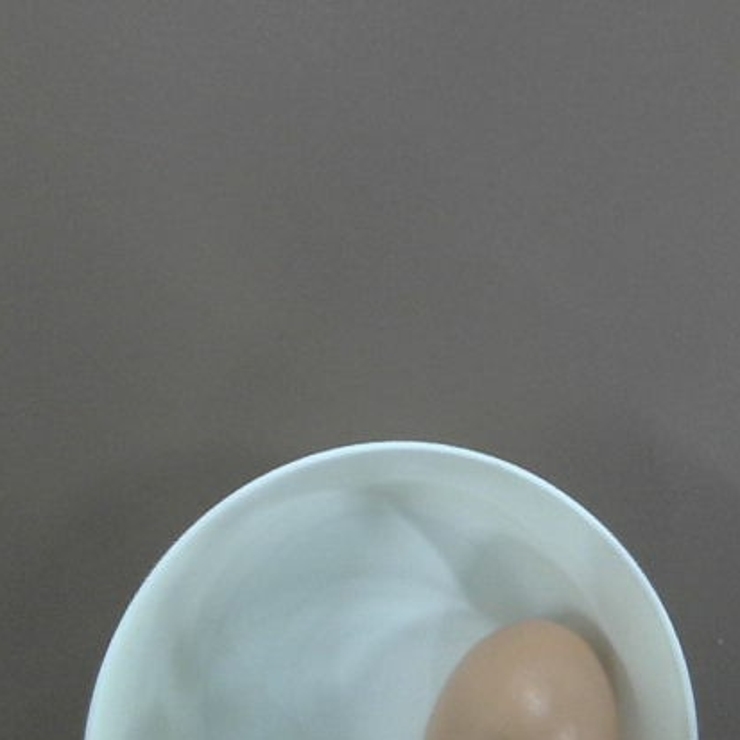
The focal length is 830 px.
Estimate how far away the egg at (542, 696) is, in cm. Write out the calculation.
True span ≈ 3.8 cm
Edge pixels: (441, 696), (615, 696)
Span in pixels = 615 − 441 = 174 px
Distance from the camera = focal length × true span ÷ span in pixels = 830 × 3.8 ÷ 174 = 18.1 cm
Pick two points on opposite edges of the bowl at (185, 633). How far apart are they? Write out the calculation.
True span ≈ 10.7 cm
Edge pixels: (128, 608), (663, 608)
Span in pixels = 663 − 128 = 535 px
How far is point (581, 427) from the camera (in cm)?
21.9
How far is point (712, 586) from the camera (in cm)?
21.8
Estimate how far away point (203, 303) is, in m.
0.211
